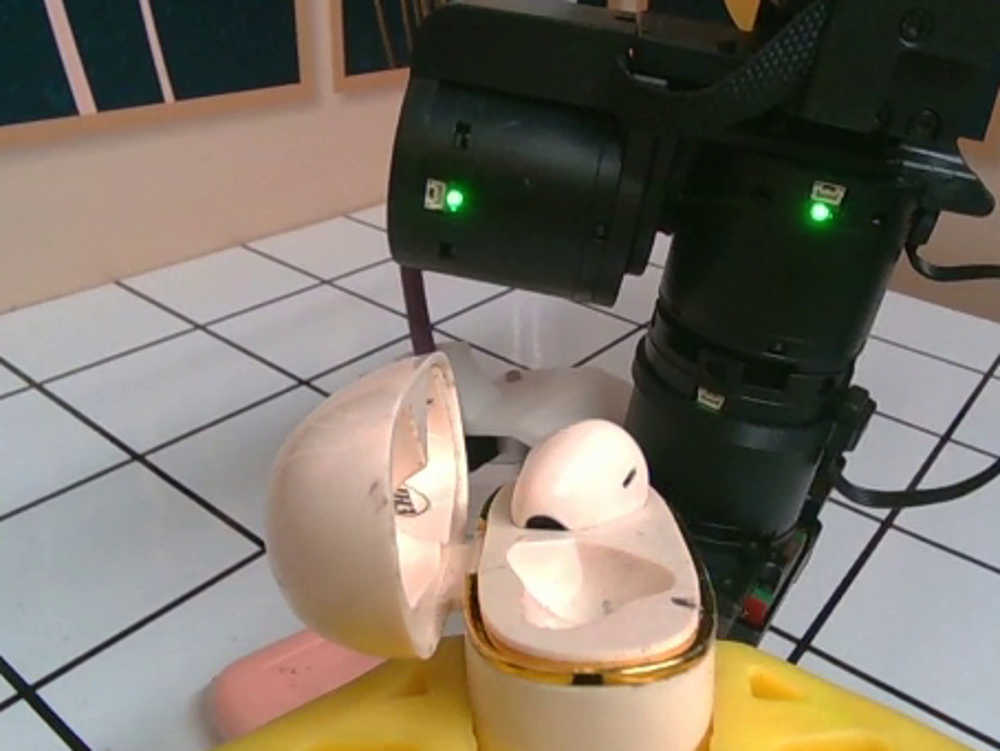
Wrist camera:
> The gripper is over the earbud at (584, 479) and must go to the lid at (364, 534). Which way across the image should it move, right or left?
left
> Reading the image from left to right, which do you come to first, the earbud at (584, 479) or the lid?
the lid
